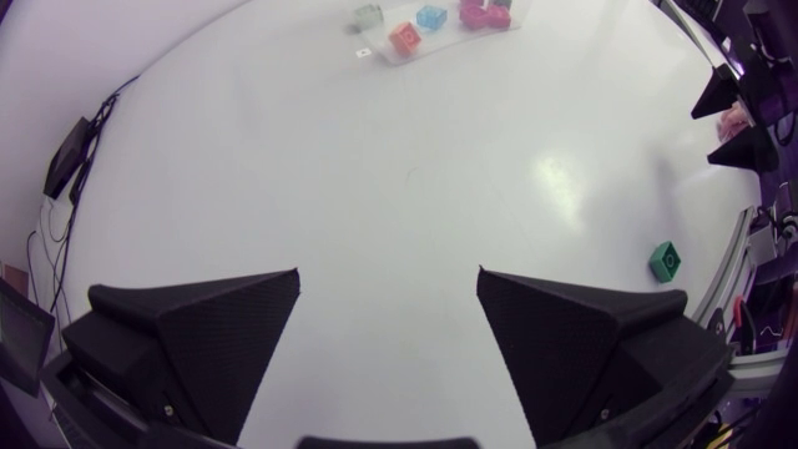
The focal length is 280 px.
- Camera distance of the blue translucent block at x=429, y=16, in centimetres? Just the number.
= 29.6
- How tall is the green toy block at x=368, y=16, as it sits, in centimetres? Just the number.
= 2.7
